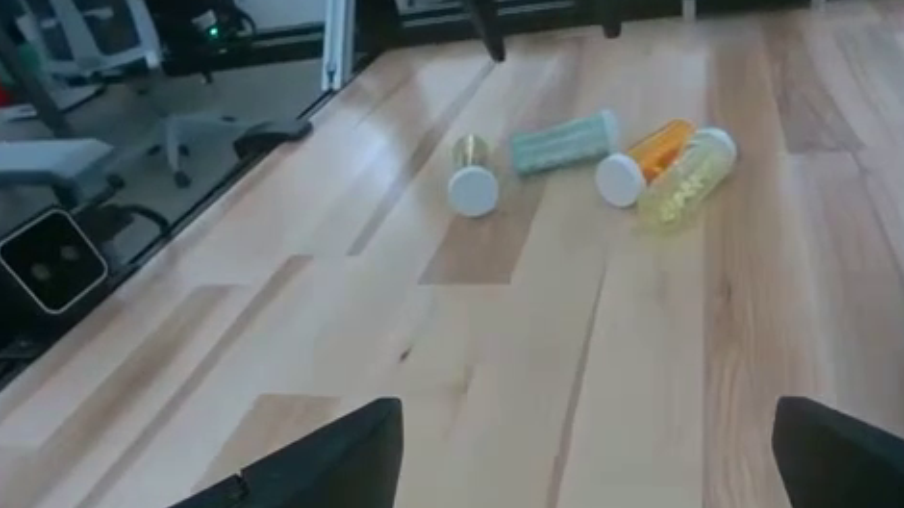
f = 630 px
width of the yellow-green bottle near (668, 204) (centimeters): 2.4
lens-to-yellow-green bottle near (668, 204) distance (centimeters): 30.1
